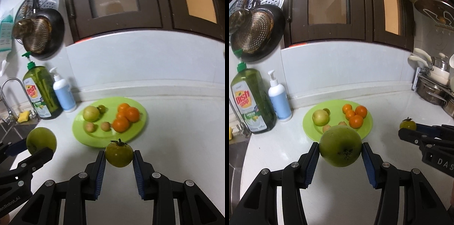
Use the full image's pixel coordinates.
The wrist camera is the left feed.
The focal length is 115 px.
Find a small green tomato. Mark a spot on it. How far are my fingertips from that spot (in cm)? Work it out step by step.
Where the fingertips would meet: at (119, 154), depth ≈ 12.9 cm
Small green tomato: at (119, 154), depth ≈ 10.8 cm
Forward = object depth - fingertip depth = 10.8 - 12.9 = -2.1 cm
Right of the fingertips ≈ -0.1 cm
Down from the fingertips ≈ -0.5 cm
Total distance = √(forward² + right² + down²) = √((-2.1)² + (-0.1)² + (-0.5)²) = 2.2 cm
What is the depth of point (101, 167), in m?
0.097
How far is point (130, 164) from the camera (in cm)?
23.3
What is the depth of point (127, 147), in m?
0.113
